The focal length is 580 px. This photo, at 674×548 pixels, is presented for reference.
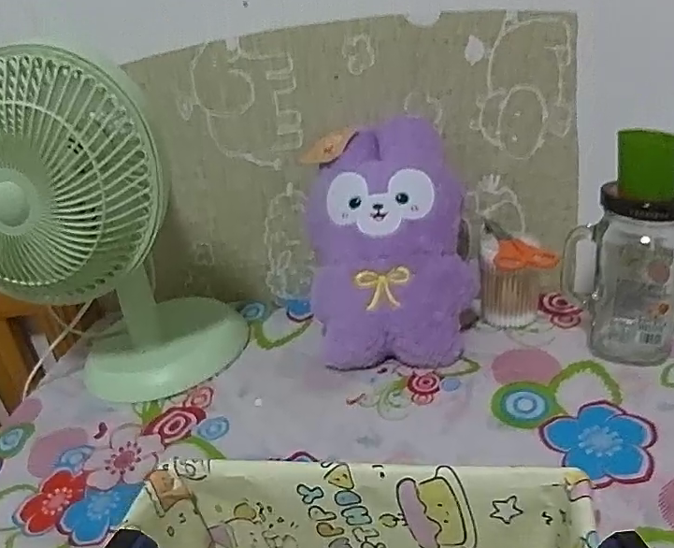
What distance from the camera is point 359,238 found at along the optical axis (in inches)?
18.31

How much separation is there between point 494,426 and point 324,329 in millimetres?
166

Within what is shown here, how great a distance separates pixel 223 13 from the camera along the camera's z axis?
514mm

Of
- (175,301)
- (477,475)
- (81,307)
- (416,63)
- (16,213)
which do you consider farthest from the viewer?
(81,307)

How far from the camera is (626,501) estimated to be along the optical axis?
29.7 cm

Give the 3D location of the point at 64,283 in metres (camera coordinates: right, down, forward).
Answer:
(-0.212, 0.000, 0.415)

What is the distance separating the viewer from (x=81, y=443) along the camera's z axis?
43.5cm

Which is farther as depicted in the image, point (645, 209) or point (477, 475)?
point (645, 209)

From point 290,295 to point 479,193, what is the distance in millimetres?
228

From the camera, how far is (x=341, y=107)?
53.5cm

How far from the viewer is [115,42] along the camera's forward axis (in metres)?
0.540

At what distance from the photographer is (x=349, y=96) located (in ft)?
1.738

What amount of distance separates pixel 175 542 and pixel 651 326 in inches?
14.53

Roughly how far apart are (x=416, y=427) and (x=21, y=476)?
0.327m

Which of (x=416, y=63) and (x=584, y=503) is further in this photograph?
(x=416, y=63)

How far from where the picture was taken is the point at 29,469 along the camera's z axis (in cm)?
41.4

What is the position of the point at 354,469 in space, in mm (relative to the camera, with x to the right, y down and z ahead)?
(7, 82, 231)

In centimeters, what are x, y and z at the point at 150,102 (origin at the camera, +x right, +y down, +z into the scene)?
(-19.3, -18.4, 56.5)

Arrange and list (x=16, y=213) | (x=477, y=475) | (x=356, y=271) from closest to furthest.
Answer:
(x=477, y=475), (x=16, y=213), (x=356, y=271)

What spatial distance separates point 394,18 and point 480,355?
313 millimetres

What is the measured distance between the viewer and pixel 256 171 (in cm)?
57.8

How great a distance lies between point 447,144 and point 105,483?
41.6 centimetres

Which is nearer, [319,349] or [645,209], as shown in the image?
[645,209]
